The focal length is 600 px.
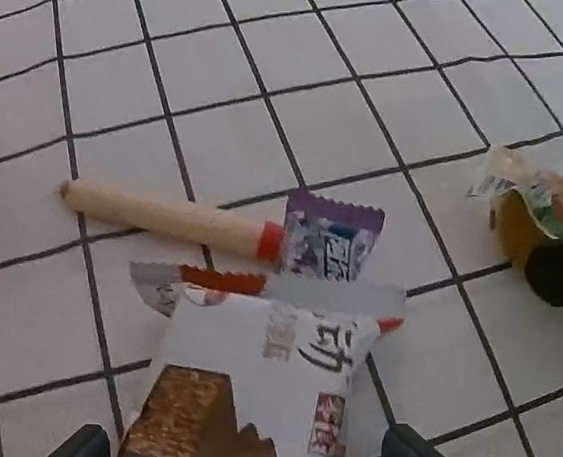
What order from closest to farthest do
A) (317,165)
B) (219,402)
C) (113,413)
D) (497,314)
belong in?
(219,402), (113,413), (497,314), (317,165)

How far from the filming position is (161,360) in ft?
0.46

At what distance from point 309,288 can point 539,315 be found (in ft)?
0.26

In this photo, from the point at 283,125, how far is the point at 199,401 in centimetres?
11.9

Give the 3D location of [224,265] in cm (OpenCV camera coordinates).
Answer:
(-1.8, 1.2, 18.9)

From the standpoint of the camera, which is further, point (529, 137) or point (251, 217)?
point (529, 137)

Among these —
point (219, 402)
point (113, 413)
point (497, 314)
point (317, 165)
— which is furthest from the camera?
point (317, 165)

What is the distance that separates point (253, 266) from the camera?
18.9 centimetres

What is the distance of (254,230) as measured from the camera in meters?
0.18

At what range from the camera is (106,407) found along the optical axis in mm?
163

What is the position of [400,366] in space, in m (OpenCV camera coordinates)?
(0.036, 0.040, 0.175)

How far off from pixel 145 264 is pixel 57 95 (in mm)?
91

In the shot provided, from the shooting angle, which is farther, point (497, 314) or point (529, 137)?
point (529, 137)

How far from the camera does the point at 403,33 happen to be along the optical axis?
255mm

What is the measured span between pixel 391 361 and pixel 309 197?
5.4 centimetres

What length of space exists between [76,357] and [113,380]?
14mm

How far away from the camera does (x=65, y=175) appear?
20.6cm

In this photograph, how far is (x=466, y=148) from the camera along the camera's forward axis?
8.73 inches

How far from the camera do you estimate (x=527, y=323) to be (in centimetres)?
18.4

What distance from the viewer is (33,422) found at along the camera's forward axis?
159 millimetres

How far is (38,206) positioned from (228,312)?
0.304ft

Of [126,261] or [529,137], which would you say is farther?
[529,137]

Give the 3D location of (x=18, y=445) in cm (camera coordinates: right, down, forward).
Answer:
(-7.6, 6.1, 15.5)
